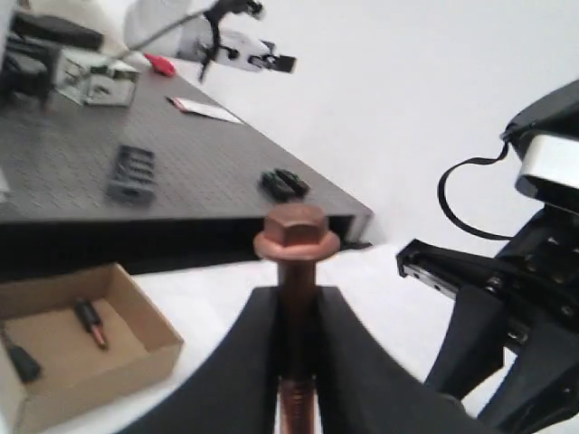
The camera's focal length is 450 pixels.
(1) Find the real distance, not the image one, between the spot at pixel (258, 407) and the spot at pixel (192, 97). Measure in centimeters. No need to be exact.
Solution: That's roughly 145 centimeters.
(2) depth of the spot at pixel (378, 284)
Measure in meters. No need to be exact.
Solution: About 0.83 meters from the camera.
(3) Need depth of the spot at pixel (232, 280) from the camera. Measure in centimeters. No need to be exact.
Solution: 68 centimeters from the camera.
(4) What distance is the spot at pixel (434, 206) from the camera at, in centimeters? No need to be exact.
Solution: It's 92 centimeters away.
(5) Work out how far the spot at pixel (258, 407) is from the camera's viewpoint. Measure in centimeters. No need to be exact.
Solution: 7 centimeters, roughly.
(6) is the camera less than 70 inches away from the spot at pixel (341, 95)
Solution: yes
